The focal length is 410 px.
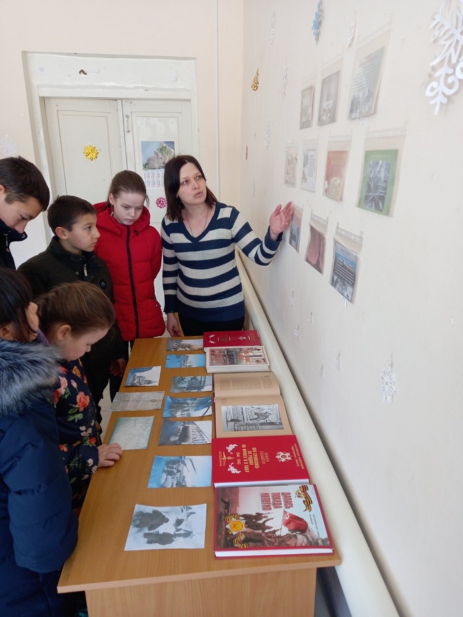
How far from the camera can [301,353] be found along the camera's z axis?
137 cm

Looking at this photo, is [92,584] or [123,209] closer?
[92,584]

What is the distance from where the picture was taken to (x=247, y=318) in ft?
7.97

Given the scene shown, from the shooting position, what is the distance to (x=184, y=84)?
3.22 m

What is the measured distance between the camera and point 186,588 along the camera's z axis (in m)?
0.88

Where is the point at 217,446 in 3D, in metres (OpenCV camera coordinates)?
(-0.04, 0.38, 1.13)

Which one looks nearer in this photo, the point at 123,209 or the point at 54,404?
the point at 54,404

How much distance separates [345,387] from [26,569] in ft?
2.68

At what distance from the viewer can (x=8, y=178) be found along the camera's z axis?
136cm

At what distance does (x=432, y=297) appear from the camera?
59 centimetres

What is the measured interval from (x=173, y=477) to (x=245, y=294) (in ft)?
4.82

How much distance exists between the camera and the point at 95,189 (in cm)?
352

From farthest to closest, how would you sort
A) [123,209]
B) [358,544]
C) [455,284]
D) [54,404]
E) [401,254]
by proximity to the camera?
1. [123,209]
2. [54,404]
3. [358,544]
4. [401,254]
5. [455,284]

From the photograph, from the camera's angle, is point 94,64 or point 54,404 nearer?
point 54,404

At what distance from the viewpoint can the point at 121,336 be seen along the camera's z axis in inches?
76.8

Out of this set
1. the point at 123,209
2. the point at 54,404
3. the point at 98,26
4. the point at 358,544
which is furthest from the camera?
the point at 98,26

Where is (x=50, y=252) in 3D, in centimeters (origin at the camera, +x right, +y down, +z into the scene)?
(-71, -22, 159)

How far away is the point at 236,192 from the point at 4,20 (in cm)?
202

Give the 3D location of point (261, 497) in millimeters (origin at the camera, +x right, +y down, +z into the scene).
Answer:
(71, 447, 962)

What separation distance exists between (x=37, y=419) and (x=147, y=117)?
3.14m

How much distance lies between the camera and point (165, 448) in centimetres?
117

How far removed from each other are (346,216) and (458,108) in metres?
0.40

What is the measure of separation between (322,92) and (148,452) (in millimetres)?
1091
